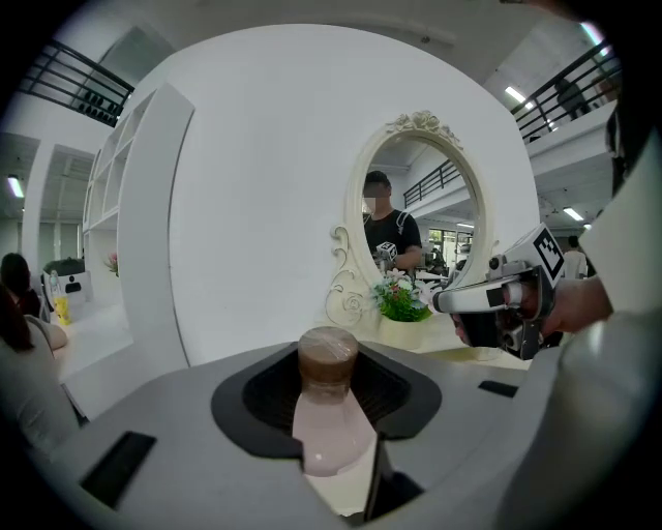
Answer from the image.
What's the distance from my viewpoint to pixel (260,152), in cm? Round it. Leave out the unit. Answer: 47
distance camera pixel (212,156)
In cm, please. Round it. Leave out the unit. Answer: 49
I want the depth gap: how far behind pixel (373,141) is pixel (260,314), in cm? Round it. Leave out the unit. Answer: 12
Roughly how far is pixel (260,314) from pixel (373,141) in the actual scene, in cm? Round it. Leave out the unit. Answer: 71
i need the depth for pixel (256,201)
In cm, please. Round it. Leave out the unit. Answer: 49
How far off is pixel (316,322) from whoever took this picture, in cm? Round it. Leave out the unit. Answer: 50
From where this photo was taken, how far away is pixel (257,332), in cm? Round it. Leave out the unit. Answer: 54
